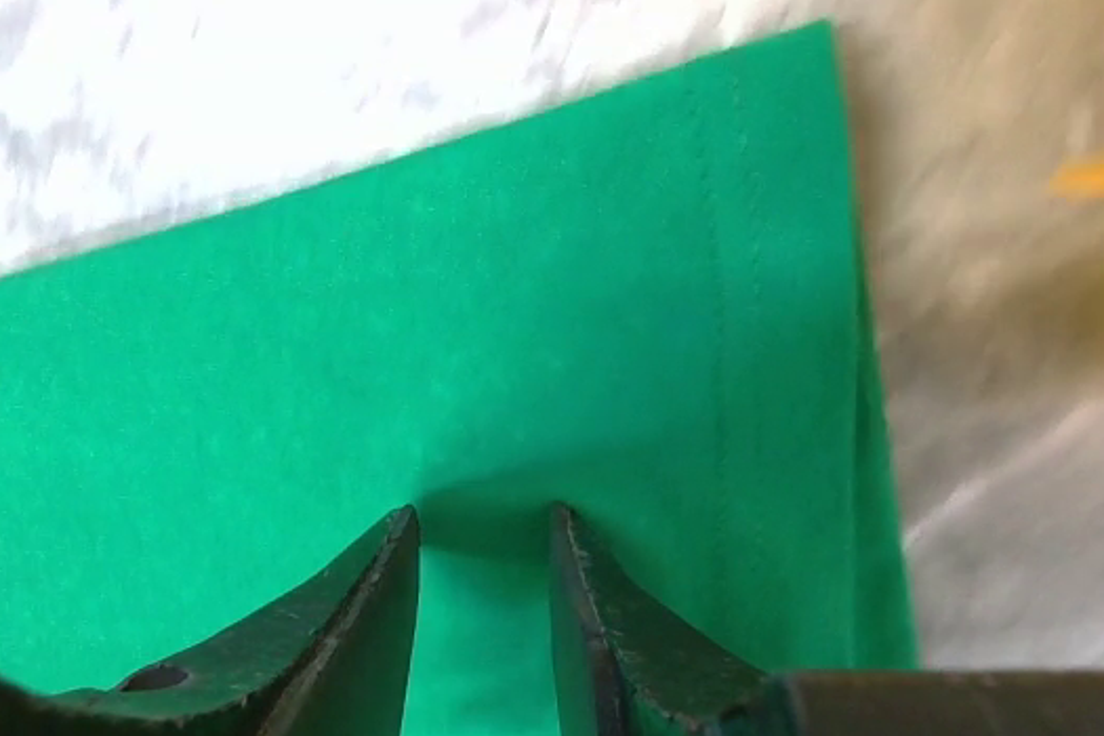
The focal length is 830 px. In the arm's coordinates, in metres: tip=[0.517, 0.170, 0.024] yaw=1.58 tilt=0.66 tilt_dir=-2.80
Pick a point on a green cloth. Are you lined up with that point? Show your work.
Green cloth: at (594, 305)
Where the gripper would land if it went straight down: (489, 521)
Offset right in the picture ≈ 0.018 m
Offset up in the picture ≈ 0.041 m
Picture right, in the arm's axes = (cos(yaw), sin(yaw)) = (cos(1.58), sin(1.58)) = (-0.009, 1.000)
Picture up, in the arm's axes = (-sin(yaw), cos(yaw)) = (-1.000, -0.009)
Move = offset right × picture right + offset up × picture up = 0.018 × (-0.009, 1.000) + 0.041 × (-1.000, -0.009) = (-0.041, 0.018) m
New position = tip + move = (0.517, 0.170) + (-0.041, 0.018) = (0.476, 0.188) m
Length of the move = √((-0.041)² + 0.018²) = 0.045 m
Lined up (within 0.02 m)? 0.045 ≥ 0.02, so no
